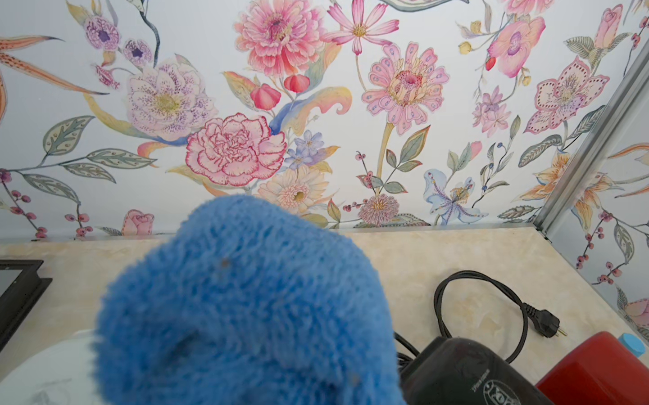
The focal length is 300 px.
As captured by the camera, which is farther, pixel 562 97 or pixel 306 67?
pixel 562 97

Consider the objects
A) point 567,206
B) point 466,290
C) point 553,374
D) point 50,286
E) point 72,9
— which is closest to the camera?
point 553,374

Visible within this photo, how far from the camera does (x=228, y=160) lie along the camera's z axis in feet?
1.696

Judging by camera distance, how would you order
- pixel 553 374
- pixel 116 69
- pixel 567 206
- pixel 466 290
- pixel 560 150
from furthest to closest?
pixel 567 206
pixel 560 150
pixel 466 290
pixel 116 69
pixel 553 374

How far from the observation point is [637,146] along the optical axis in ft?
1.843

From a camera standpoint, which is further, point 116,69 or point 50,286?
point 50,286

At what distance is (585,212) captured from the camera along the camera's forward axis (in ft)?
2.194

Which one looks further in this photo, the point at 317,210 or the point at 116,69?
the point at 317,210

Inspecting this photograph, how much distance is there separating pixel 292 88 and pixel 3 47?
0.347m

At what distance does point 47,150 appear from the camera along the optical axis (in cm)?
46.5

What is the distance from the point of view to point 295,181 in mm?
562

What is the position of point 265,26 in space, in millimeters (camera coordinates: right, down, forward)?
(-81, -227, 406)

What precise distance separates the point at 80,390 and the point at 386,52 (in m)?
0.469

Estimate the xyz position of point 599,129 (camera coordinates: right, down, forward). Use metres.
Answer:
(0.607, -0.151, 0.609)

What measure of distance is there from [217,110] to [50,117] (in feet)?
0.707

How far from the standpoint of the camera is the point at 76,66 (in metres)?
0.407

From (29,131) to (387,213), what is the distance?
0.592 meters

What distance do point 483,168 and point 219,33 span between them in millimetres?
557

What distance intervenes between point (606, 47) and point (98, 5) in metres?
0.818

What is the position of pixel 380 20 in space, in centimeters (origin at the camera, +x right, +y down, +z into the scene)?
(8.4, -25.2, 42.1)

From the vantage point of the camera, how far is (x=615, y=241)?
2.009ft

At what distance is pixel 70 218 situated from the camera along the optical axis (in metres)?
0.538

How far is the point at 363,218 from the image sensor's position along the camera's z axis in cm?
64.9
